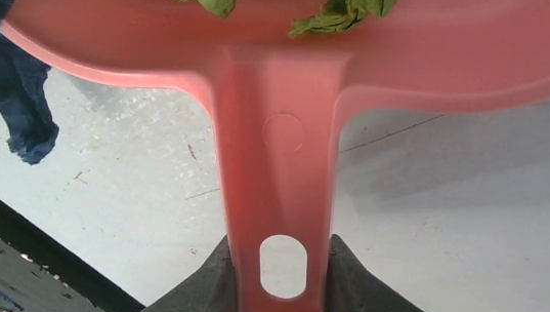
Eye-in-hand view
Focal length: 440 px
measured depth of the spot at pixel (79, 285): 10 in
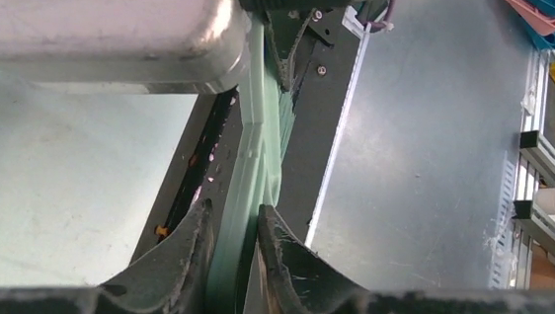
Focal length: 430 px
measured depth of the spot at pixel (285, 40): 7 in
